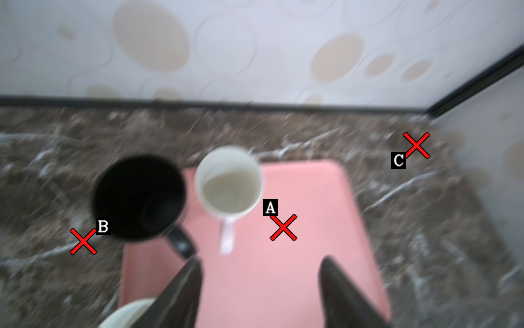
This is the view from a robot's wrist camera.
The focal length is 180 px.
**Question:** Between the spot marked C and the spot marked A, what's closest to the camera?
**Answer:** the spot marked A

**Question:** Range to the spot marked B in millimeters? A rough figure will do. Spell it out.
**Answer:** two hundred forty-six millimetres

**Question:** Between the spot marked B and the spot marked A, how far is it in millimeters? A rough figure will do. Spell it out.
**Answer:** two hundred eighty-six millimetres

